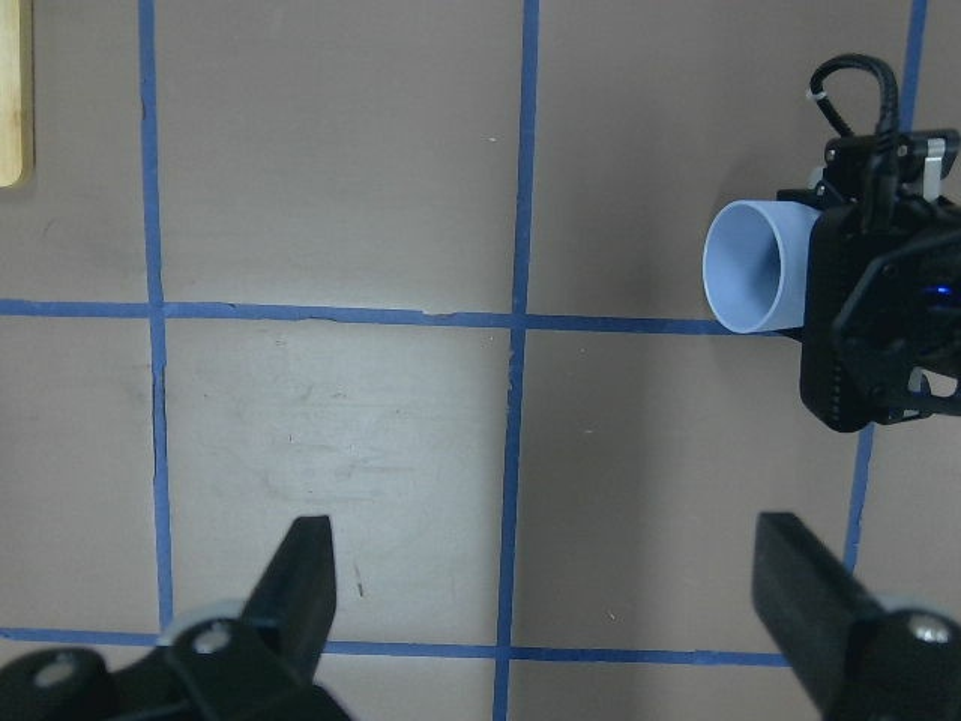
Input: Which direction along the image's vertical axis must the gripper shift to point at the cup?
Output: Up
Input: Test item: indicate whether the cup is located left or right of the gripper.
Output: Right
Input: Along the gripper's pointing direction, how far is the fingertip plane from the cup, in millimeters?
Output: 280 millimetres
